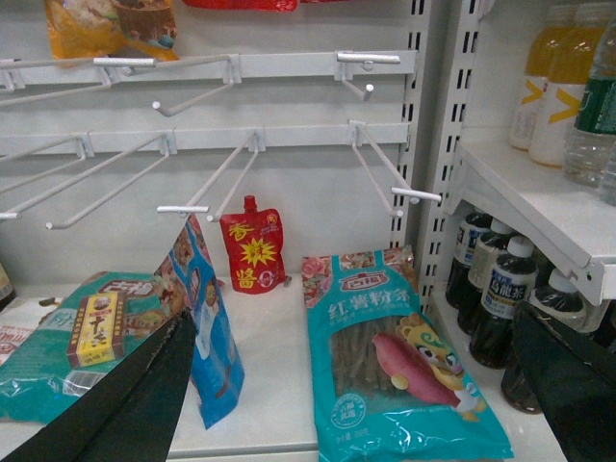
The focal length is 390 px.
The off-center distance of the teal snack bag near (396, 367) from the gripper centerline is 9 cm to the right.
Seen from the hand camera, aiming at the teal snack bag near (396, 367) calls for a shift down.
